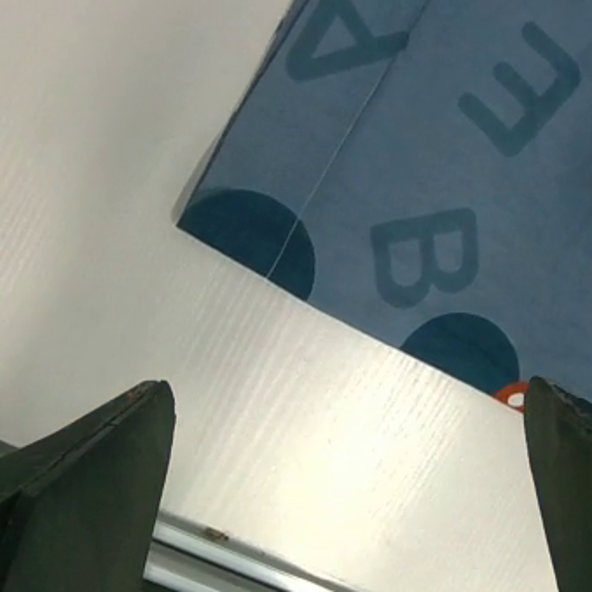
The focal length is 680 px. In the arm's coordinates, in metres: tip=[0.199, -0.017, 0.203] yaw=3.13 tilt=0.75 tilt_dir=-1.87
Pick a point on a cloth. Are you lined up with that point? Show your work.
Cloth: at (517, 103)
Going straight down, the gripper lands at: (252, 288)
Gap right in the image: about 0.134 m
Gap up in the image: about 0.090 m
Image right, in the arm's axes = (cos(yaw), sin(yaw)) = (cos(3.13), sin(3.13)) = (-1.000, 0.012)
Image up, in the arm's axes = (-sin(yaw), cos(yaw)) = (-0.012, -1.000)
Move = gap right * image right + gap up * image up = 0.134 * (-1.000, 0.012) + 0.090 * (-0.012, -1.000) = (-0.135, -0.088) m
Target = tip + move = (0.199, -0.017) + (-0.135, -0.088) = (0.064, -0.105) m
Length of the move = sqrt((-0.135)^2 + (-0.088)^2) = 0.161 m
Lined up (within 0.02 m)? 0.161 >= 0.02, so no
